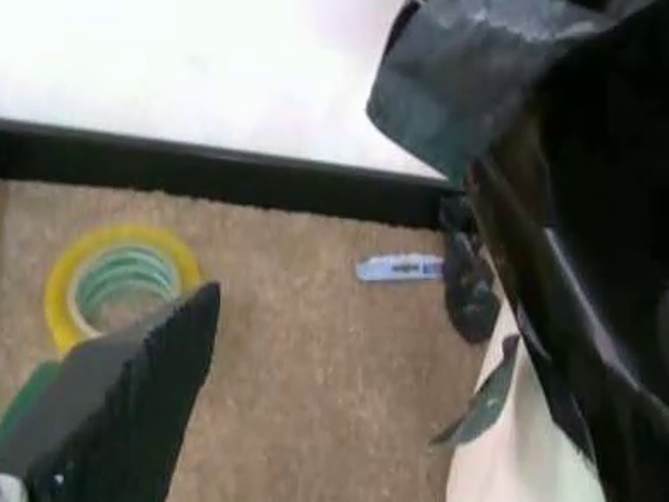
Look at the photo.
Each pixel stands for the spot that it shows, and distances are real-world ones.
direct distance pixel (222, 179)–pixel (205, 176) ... 1.5 centimetres.
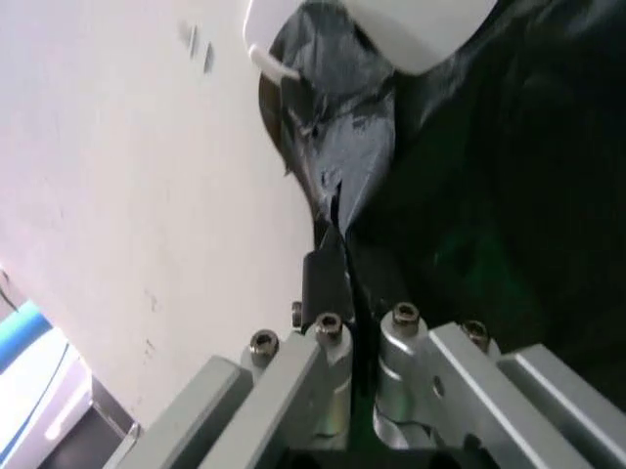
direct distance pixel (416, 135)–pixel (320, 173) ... 4.2 centimetres.
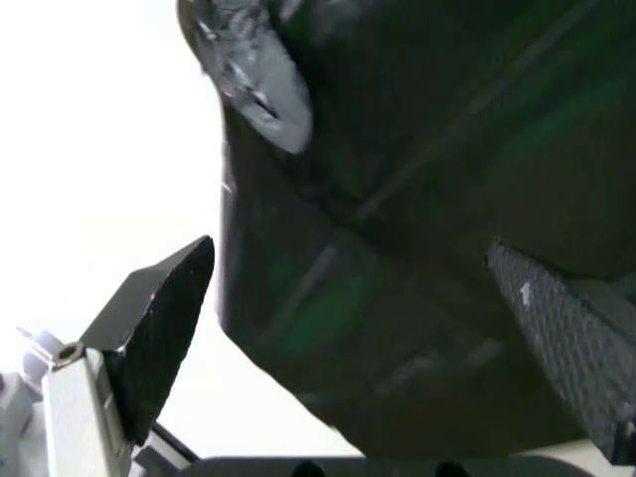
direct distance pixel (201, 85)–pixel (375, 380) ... 21.4 centimetres.
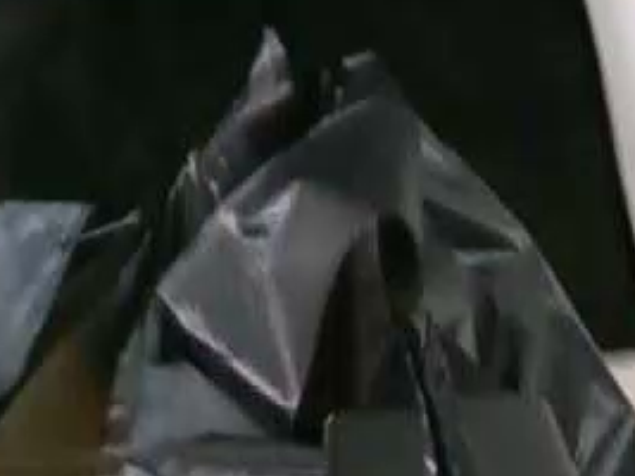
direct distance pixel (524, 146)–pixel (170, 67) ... 15.6 centimetres.
